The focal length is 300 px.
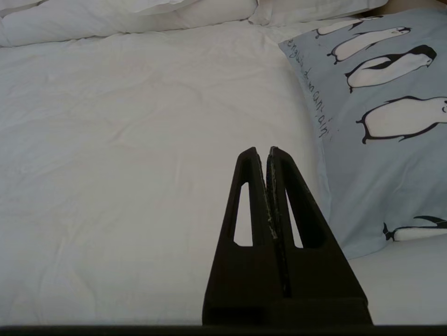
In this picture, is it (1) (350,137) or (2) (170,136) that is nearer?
(1) (350,137)

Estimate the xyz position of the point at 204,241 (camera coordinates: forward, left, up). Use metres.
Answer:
(0.402, 0.027, -0.098)

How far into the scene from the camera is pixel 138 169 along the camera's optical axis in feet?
1.718

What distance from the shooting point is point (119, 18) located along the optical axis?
1.046 m

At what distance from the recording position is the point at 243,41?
36.08 inches

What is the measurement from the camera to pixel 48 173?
54.3 cm

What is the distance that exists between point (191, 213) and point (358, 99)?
0.924 ft

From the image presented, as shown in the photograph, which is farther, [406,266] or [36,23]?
[36,23]

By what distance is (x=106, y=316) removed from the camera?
0.362 m

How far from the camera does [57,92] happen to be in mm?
787

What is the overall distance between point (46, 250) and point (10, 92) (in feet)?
1.907

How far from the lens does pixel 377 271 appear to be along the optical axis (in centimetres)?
36.0

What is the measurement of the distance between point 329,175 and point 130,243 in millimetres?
280

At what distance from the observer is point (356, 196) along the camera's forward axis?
1.066ft

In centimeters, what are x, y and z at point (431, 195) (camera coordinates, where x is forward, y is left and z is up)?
(30.6, -22.3, -2.9)

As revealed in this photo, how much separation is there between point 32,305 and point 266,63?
2.275 feet

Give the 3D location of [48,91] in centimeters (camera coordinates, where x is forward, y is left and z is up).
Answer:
(79.7, 44.7, 19.6)

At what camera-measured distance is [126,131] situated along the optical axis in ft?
2.016

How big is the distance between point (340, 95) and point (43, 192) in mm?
494

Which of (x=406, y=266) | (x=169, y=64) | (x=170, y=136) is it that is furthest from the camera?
(x=169, y=64)

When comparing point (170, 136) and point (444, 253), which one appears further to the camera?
point (170, 136)

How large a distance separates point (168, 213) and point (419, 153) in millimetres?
332

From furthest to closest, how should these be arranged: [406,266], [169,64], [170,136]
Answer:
[169,64] > [170,136] > [406,266]
